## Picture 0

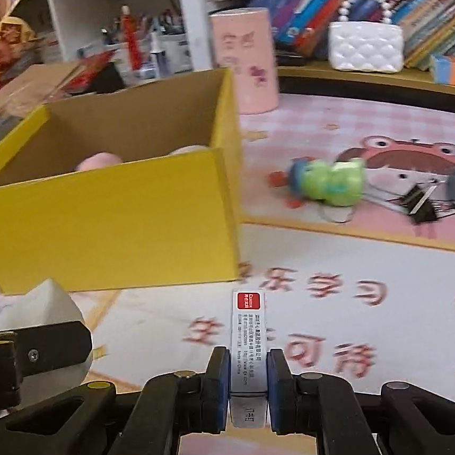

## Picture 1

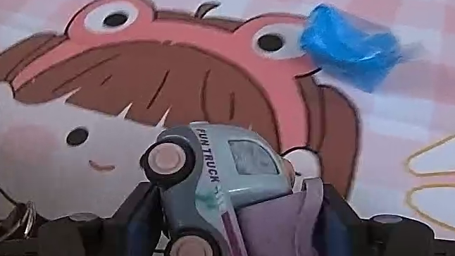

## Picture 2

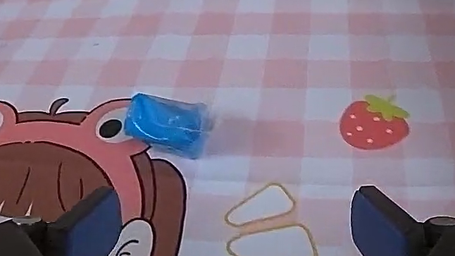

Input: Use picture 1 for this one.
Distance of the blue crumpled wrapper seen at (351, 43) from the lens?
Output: around 215 millimetres
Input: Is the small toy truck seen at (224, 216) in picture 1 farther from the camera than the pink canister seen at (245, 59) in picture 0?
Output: no
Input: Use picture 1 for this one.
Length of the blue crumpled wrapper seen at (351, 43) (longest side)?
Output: around 42 millimetres
